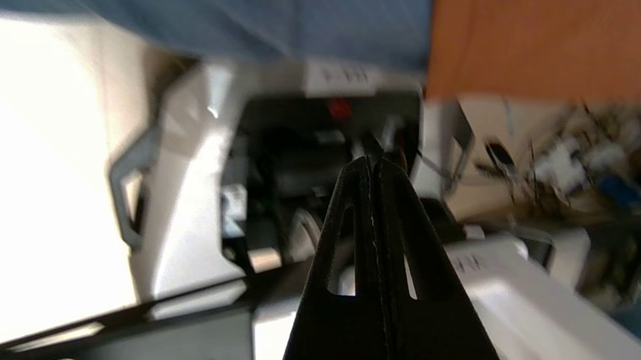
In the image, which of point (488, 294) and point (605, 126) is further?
point (605, 126)

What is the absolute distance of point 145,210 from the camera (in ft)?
1.907

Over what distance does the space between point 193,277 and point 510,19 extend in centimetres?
59.4

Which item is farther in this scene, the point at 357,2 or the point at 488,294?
the point at 488,294

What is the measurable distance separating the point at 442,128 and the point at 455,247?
330 mm

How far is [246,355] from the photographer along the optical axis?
31.1 centimetres

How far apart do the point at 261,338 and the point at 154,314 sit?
0.258 ft

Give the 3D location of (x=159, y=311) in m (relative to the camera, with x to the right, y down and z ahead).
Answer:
(-0.112, 0.092, 0.288)

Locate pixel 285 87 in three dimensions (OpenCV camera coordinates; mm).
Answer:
(-45, -118, 529)

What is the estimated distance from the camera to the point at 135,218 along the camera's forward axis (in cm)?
58.9

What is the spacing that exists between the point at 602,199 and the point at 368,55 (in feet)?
4.771

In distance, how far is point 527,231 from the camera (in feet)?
1.360

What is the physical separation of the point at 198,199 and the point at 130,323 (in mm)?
315

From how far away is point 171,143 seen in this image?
0.524 meters

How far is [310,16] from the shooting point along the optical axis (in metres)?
0.166

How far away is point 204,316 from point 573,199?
134.2 centimetres

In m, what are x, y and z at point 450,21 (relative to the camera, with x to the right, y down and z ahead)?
(0.057, -0.069, 0.177)

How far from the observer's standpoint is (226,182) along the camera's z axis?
604 millimetres

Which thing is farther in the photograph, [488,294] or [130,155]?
[130,155]

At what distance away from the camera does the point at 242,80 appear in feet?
1.649

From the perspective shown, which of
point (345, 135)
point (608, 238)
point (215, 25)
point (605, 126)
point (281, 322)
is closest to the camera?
point (215, 25)

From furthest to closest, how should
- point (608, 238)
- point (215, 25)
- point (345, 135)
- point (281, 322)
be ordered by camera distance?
point (345, 135), point (608, 238), point (281, 322), point (215, 25)

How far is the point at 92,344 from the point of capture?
260 mm
